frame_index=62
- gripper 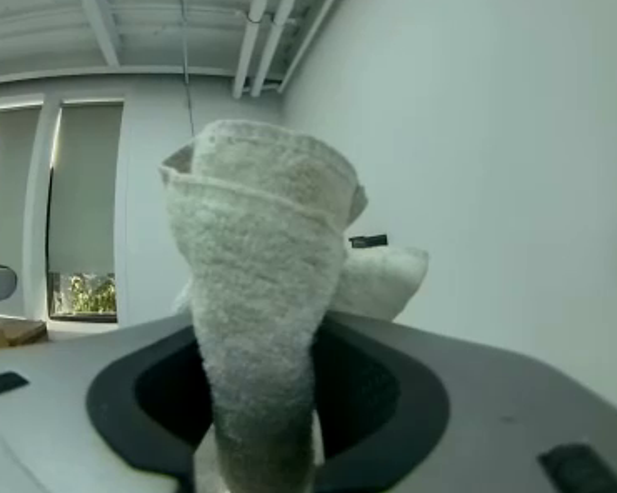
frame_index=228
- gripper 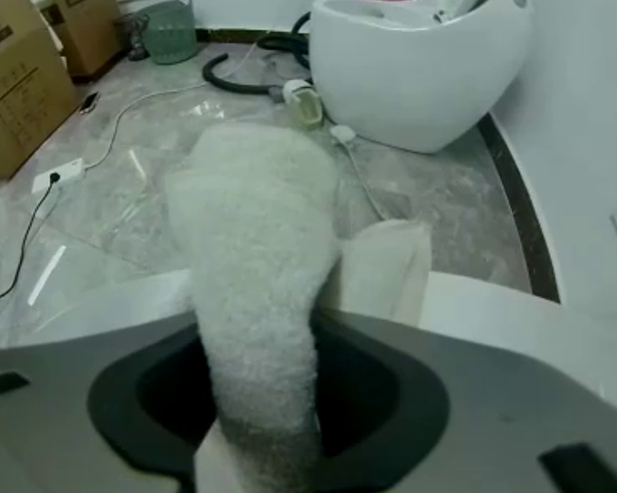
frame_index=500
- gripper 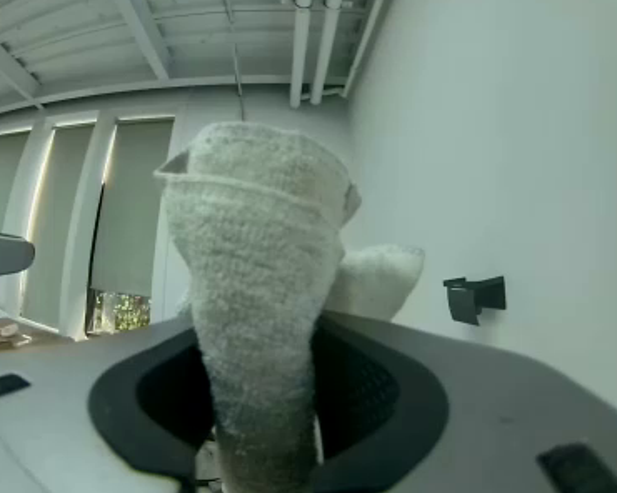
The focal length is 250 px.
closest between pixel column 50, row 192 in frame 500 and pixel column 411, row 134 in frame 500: pixel column 411, row 134 in frame 500
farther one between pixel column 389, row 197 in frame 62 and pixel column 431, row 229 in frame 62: pixel column 389, row 197 in frame 62
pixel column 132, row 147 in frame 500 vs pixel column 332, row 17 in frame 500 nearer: pixel column 332, row 17 in frame 500
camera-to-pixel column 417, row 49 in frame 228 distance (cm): 51
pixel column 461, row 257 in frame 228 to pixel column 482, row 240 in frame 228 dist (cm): 12
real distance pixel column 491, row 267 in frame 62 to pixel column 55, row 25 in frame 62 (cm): 331
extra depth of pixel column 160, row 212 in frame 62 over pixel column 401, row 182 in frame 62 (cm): 84
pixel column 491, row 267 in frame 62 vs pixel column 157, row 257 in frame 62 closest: pixel column 491, row 267 in frame 62
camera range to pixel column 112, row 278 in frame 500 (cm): 192
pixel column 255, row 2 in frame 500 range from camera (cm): 124
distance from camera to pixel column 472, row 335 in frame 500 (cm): 89
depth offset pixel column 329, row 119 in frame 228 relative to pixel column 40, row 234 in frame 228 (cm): 35
